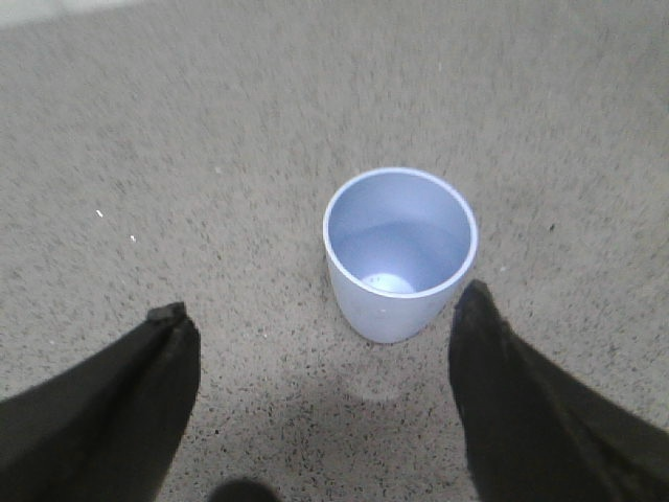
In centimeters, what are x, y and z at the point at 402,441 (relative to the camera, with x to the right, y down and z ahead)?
(4.0, 12.7, 30.6)

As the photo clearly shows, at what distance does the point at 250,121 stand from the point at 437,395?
0.270 meters

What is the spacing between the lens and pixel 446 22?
20.24 inches

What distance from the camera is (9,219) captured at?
0.394 metres

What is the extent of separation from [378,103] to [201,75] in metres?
0.167

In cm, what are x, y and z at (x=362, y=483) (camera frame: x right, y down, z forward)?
(1.5, 14.6, 29.4)

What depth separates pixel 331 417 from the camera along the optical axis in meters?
0.314

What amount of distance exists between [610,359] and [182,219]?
312 mm

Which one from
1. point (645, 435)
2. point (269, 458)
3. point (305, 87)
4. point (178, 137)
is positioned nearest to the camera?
point (645, 435)

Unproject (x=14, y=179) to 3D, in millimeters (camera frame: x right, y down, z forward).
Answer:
(-258, -39, 415)

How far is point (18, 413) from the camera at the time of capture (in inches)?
2.69

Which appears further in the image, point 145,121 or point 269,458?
point 145,121

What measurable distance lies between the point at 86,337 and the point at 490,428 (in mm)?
317

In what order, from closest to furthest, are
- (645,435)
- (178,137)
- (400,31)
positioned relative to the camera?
(645,435)
(178,137)
(400,31)

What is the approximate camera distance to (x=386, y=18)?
520 millimetres

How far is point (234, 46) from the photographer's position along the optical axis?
498 millimetres

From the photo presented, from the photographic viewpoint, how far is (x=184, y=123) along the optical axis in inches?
17.51

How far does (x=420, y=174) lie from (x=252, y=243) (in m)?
0.152

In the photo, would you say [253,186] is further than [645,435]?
Yes

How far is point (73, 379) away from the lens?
0.253 ft

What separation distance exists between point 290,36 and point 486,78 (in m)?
0.193

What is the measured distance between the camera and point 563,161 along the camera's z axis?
0.416 m

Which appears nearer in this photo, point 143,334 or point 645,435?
point 645,435
